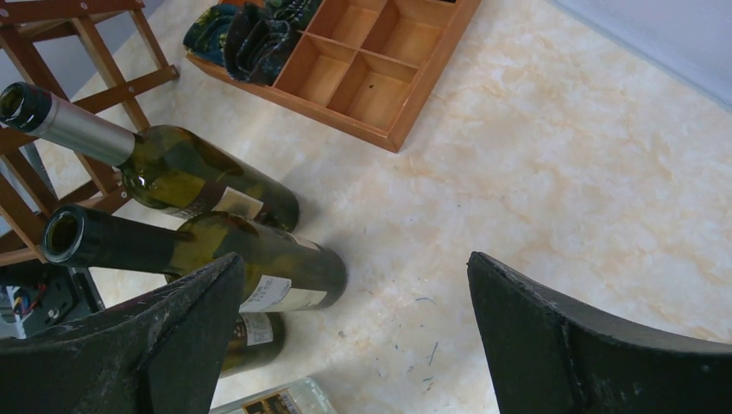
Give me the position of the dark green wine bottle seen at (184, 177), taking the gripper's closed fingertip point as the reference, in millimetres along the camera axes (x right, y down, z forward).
(-144, -47, 154)
